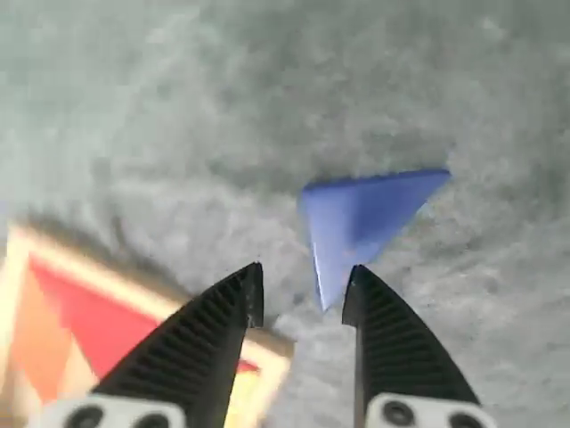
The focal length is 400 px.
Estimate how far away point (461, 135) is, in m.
0.129
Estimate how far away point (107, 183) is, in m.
0.157
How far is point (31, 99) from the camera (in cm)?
15.3
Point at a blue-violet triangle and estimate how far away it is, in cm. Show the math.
Position in the image: (365, 215)
Edge pixels: (323, 182), (387, 242)
Size in pixels = √((387 - 323)² + (242 - 182)²) = 88 px
Physical size ≈ 3.1 cm
Depth = focal length · physical size / size in pixels = 400 · 3.1 / 88 = 14.1 cm
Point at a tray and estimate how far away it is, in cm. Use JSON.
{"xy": [272, 342], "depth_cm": 16.3}
